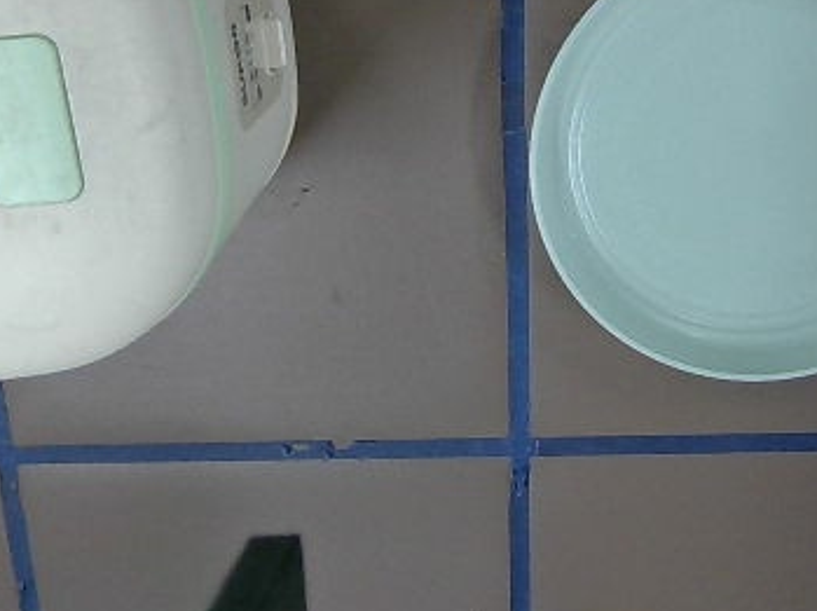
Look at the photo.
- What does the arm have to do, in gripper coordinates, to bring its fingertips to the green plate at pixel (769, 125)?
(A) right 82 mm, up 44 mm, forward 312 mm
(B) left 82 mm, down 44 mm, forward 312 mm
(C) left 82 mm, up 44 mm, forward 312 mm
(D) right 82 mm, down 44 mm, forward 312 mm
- (A) right 82 mm, up 44 mm, forward 312 mm
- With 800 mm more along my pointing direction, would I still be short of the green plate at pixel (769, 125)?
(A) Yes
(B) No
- (B) No
